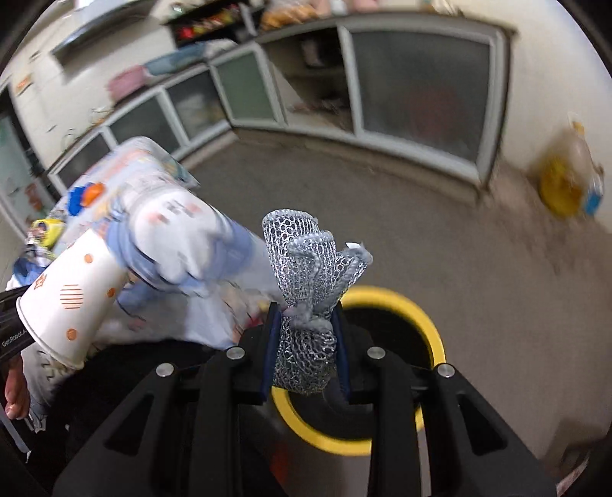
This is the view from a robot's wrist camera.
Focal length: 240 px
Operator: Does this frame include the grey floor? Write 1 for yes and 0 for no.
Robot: 1
